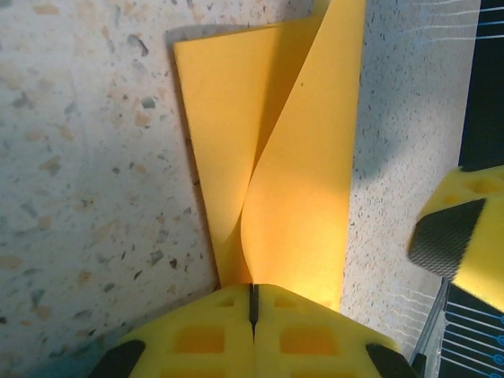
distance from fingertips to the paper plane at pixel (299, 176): 3.7 centimeters.
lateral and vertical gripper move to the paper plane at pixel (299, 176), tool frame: 1.3 centimeters right / 2.7 centimeters up.
